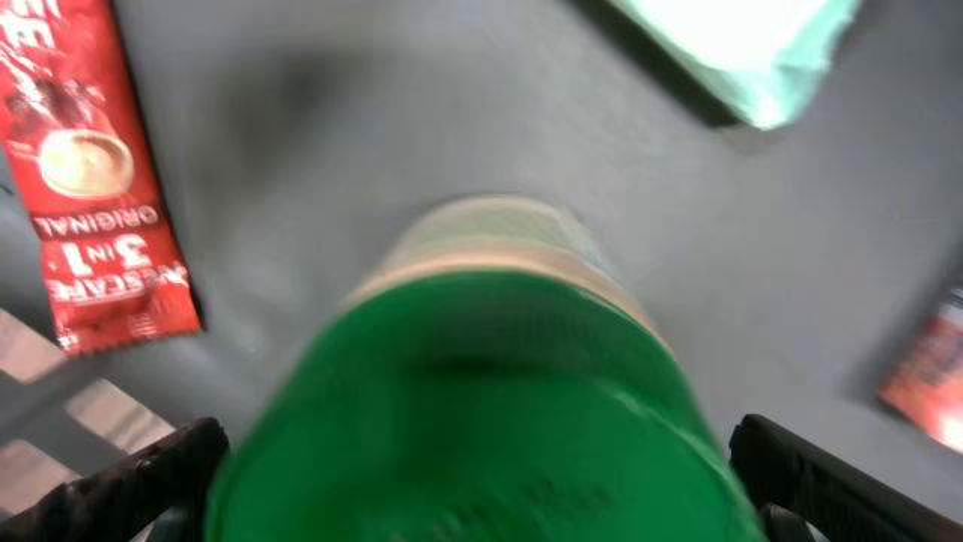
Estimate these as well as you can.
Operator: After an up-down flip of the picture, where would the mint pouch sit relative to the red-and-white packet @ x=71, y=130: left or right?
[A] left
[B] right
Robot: B
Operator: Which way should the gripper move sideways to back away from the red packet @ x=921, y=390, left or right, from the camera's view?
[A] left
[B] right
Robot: A
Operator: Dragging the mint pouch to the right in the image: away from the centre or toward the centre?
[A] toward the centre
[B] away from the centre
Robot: B
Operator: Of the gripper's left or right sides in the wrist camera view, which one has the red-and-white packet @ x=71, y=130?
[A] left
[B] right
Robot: A
